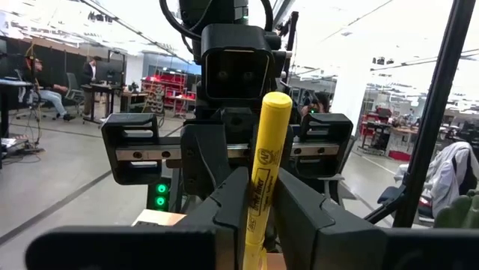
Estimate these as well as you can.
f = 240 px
In this camera frame, is the yellow pen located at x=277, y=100 above or below where the gripper is pointing, i.e. should it move up or down? Answer: Up.
How far is the yellow pen from me, looking through this camera in millimeters? Answer: 78 mm.
